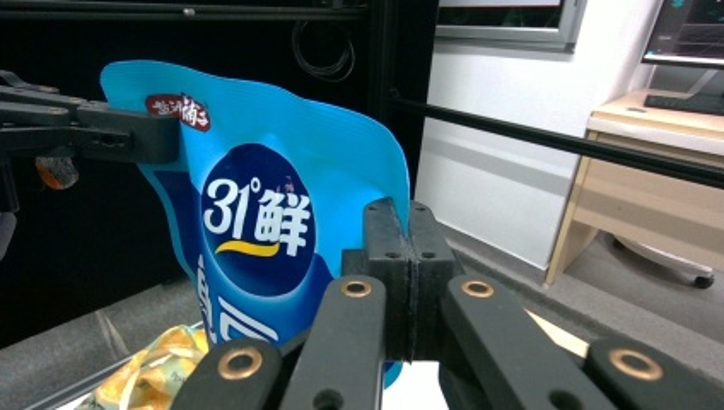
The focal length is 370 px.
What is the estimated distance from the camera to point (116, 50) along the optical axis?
101.0cm

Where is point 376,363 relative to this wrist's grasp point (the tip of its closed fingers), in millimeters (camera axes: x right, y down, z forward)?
(-7, 15, -61)

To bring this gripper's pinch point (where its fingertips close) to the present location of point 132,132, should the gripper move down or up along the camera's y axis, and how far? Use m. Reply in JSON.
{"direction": "up", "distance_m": 0.040}

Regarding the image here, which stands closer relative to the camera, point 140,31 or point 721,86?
point 140,31

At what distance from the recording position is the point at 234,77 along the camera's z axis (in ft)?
4.03

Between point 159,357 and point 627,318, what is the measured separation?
1602 millimetres

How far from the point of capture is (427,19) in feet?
4.36

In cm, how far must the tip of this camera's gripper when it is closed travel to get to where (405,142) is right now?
148.4

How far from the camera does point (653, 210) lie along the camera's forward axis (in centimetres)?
122.6

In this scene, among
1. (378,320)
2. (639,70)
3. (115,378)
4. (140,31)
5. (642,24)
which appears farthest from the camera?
(639,70)

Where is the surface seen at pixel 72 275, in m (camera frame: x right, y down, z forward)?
(-0.917, 0.226, 1.170)

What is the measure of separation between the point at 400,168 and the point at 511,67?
1.46 metres

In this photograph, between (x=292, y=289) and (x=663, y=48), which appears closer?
(x=292, y=289)

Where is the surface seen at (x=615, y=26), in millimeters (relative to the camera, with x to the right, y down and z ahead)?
(794, -556, 1148)

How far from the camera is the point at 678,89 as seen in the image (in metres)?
1.63

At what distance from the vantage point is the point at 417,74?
4.703ft

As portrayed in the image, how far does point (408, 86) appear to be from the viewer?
147.2 cm

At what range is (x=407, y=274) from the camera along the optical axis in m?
0.08

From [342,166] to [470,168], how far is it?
1.59m

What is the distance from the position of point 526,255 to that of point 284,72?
4.030ft

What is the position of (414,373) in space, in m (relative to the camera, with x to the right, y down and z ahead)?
(0.065, 0.208, 0.456)

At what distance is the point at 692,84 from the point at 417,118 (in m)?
1.23

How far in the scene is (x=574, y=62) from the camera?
4.006 ft

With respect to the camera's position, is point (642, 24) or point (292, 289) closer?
point (292, 289)

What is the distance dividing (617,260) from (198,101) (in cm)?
202.1

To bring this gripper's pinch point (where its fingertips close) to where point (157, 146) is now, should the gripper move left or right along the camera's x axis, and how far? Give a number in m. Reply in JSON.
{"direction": "left", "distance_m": 0.104}

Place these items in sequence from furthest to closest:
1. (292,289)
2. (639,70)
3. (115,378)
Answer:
(639,70)
(115,378)
(292,289)
